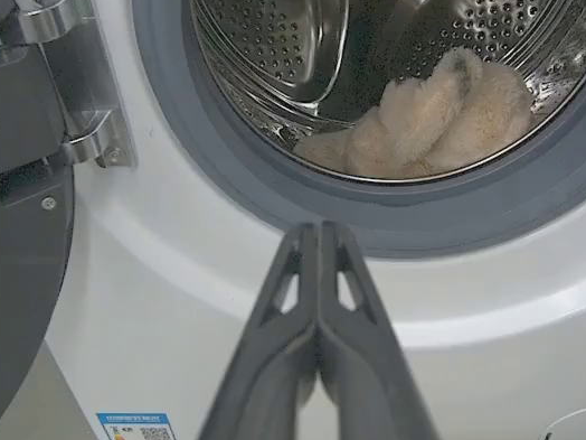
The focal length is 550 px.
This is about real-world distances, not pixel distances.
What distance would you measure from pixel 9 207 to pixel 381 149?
0.32 metres

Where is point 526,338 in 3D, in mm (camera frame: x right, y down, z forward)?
(186, 96, 430)

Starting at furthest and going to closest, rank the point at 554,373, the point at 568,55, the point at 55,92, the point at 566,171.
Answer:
1. the point at 568,55
2. the point at 554,373
3. the point at 566,171
4. the point at 55,92

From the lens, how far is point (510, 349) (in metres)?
0.44

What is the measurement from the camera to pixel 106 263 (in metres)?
0.41

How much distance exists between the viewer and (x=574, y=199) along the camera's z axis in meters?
0.37

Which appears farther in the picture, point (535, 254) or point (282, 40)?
point (282, 40)

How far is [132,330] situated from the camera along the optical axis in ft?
1.50

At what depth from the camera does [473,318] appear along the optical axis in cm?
44.2

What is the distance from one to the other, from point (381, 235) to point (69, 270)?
234 mm

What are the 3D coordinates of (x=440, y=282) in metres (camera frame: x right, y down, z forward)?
(0.114, 0.050, 0.428)

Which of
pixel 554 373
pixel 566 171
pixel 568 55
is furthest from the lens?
pixel 568 55

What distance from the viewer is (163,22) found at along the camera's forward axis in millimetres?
320

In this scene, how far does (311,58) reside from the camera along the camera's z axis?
72.1cm

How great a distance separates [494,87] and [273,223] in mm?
232

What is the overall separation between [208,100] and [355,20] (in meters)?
0.39

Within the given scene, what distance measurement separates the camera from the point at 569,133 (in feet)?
1.28

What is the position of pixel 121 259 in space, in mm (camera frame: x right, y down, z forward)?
(-127, 29, 410)

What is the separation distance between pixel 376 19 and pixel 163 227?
1.406 ft

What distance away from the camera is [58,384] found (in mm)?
735

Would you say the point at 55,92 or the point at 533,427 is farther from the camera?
the point at 533,427

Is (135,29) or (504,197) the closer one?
(135,29)

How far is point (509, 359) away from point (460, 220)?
0.14m
